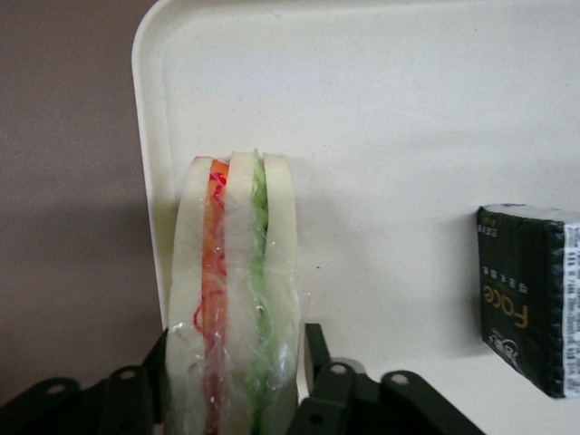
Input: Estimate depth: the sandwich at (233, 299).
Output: About 11.6 cm.
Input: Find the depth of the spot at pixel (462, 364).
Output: About 19.5 cm.
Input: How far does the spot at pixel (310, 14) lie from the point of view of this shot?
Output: About 17.2 cm.
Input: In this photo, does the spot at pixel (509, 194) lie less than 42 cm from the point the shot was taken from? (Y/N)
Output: Y.
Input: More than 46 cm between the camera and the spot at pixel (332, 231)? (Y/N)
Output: N.
